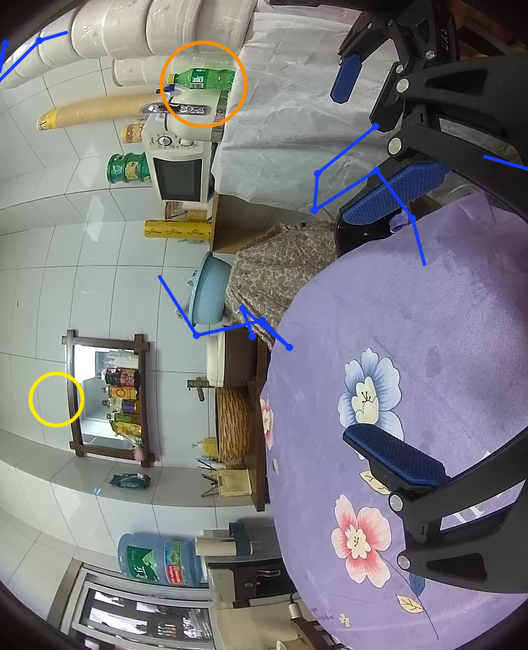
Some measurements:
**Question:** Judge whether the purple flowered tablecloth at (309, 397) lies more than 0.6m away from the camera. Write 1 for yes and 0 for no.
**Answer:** 0

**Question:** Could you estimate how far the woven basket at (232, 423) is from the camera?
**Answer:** I'd say 0.927m.

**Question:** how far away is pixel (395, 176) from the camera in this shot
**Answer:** Roughly 0.066m.

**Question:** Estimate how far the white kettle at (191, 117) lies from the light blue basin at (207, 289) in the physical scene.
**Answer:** Around 0.664m.

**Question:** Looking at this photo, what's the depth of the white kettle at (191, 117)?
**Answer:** I'd say 0.434m.

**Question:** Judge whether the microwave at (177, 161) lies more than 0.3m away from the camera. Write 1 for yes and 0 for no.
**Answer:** 1

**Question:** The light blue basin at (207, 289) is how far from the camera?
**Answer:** 0.980m from the camera.

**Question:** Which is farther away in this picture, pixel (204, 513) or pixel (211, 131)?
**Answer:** It would be pixel (204, 513).

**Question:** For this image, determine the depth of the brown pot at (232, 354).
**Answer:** Depth: 0.891m.

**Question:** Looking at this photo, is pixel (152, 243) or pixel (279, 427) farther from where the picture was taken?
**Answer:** Pixel (152, 243) lies farther out.

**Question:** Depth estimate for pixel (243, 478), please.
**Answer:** 1.021m or so.

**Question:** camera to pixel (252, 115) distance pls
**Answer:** Looks like 0.425m.

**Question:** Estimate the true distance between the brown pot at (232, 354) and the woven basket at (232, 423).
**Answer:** Straight line: 0.288m.

